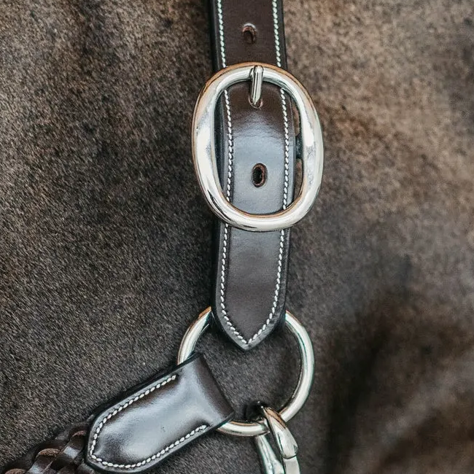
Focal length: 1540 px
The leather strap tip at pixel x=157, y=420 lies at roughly 21 in from the camera.
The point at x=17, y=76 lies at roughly 21 in from the camera.
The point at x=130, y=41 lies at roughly 21 in from the camera.
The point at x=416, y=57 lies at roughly 22 in from the camera.
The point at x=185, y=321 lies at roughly 22 in from the camera.
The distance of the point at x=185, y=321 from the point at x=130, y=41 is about 4 in.
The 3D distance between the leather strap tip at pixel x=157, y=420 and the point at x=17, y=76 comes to 5 in.
